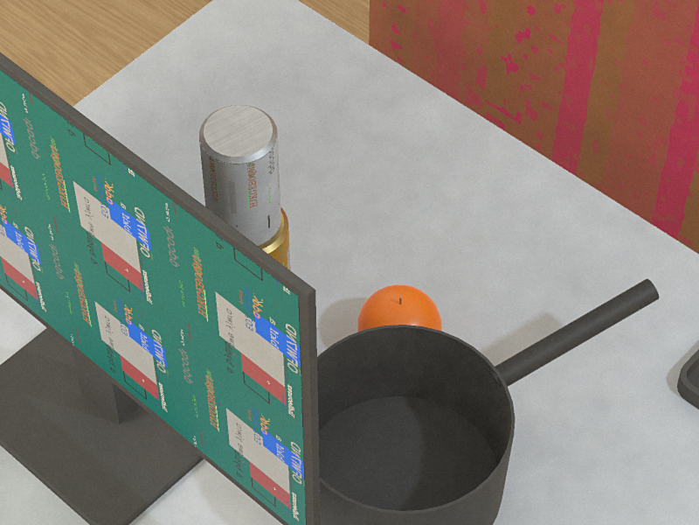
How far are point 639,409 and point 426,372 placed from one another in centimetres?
21.3

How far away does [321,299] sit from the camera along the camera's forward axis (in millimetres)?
1864

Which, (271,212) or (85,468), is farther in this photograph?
(85,468)

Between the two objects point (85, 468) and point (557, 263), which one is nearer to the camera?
point (85, 468)

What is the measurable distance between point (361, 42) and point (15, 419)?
2.004 feet

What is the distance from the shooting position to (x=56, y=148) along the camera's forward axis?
4.714 feet

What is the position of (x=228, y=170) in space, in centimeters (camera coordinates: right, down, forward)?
(-10.1, -7.7, 153.7)

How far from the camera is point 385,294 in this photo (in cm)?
177.8

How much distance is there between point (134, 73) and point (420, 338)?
53.7 centimetres

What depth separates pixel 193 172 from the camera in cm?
196.6

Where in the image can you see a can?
(242, 170)

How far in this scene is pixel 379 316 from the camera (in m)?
1.764

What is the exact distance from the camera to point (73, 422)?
1.762 meters

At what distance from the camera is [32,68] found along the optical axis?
3.021 metres

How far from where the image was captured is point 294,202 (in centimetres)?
194.2

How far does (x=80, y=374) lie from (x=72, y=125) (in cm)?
42.3

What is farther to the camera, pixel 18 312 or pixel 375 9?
pixel 375 9

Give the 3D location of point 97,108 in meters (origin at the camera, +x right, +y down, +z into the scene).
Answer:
(-0.277, -0.169, 2.023)
